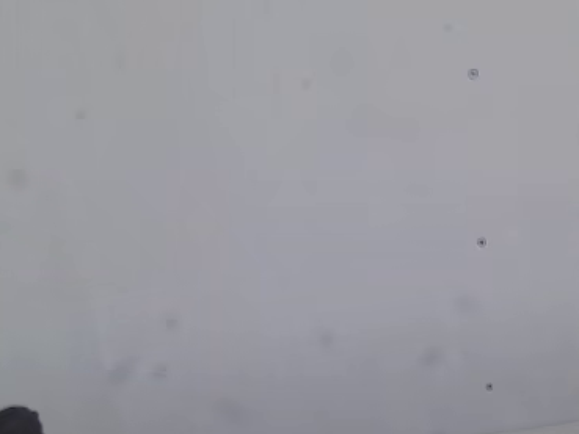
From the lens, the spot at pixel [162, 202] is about 74.4 centimetres away.
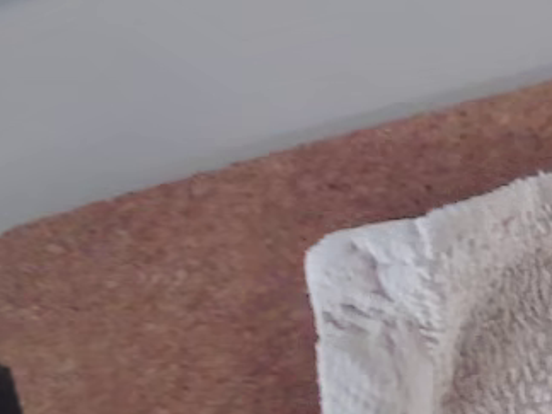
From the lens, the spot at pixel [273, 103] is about 17.1 centimetres away.
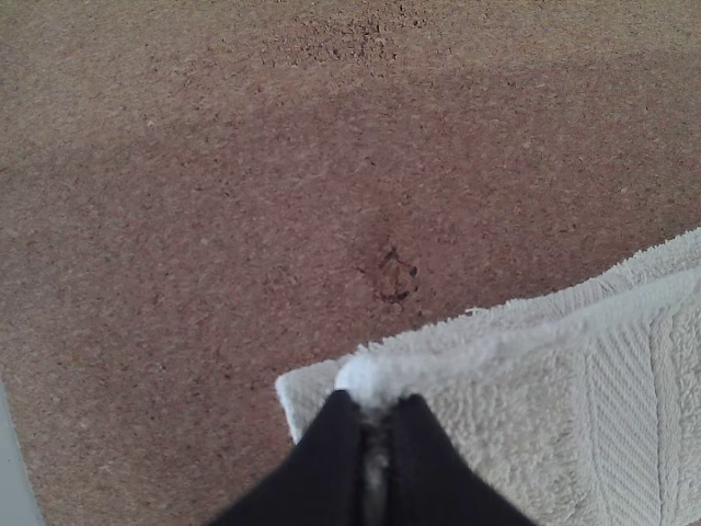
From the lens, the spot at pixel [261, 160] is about 15.7 centimetres away.
